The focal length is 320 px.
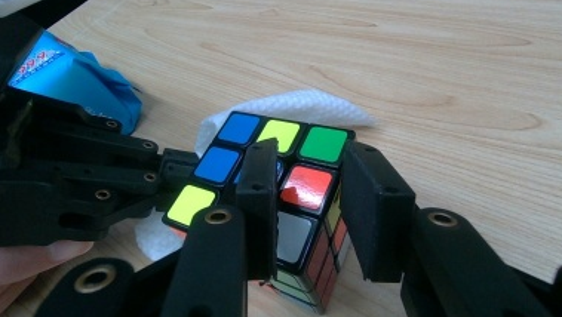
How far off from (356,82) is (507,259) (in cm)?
13.1

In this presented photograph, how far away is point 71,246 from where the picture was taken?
13.2cm

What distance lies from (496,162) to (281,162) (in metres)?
0.119

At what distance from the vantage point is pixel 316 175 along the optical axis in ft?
0.308

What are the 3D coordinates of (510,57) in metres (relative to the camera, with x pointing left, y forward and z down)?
(-0.139, 0.194, -0.062)

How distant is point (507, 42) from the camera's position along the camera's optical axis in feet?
0.660

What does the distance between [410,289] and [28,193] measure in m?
0.119

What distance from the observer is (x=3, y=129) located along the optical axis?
115 mm

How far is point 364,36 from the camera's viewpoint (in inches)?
9.48

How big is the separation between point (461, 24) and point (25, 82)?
285 millimetres

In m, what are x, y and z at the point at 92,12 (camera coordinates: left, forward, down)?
(0.247, 0.414, -0.192)

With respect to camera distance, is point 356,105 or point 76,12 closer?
point 356,105

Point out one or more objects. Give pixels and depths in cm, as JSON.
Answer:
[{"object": "tissue", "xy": [313, 105], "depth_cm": 18.0}, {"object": "cube", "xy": [324, 145], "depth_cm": 9.8}]

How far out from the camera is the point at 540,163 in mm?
151

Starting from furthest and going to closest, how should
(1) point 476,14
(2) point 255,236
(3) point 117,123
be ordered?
(1) point 476,14
(3) point 117,123
(2) point 255,236

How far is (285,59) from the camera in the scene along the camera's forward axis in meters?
0.248

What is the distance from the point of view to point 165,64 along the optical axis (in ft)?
0.948
